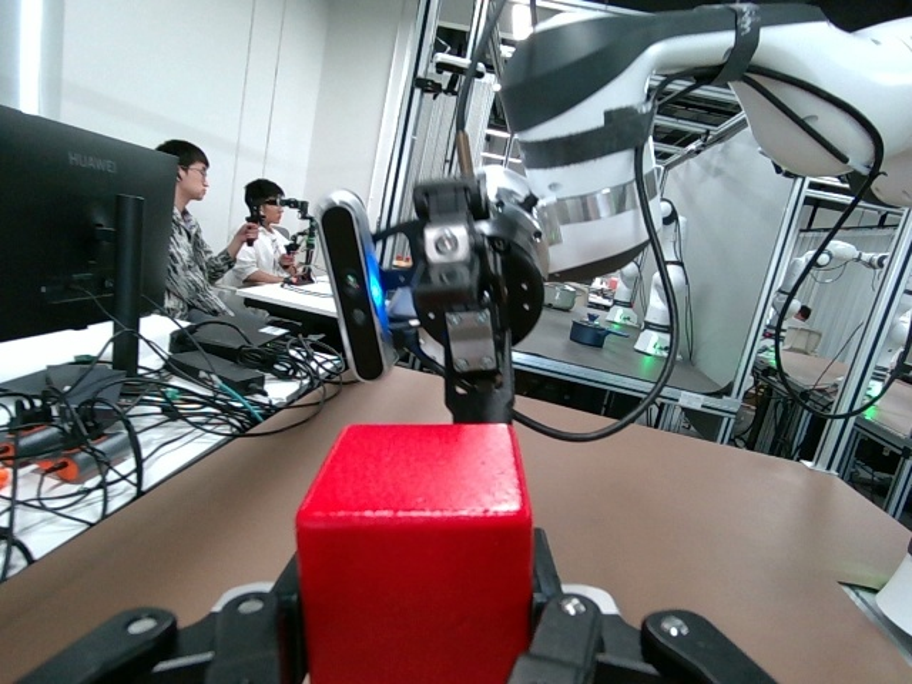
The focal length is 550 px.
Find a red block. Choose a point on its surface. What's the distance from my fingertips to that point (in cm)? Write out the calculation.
Where the fingertips would meet: pixel (425, 557), depth ≈ 16.4 cm
Red block: pixel (416, 513), depth ≈ 11.2 cm
Forward = object depth - fingertip depth = 11.2 - 16.4 = -5.2 cm
Right of the fingertips ≈ 0.1 cm
Down from the fingertips ≈ -2.9 cm
Straight-line distance = sqrt(forward^2 + right^2 + down^2) = sqrt((-5.2)^2 + 0.1^2 + (-2.9)^2) = 6.0 cm
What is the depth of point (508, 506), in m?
0.114
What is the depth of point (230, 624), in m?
0.108
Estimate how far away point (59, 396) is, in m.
0.759
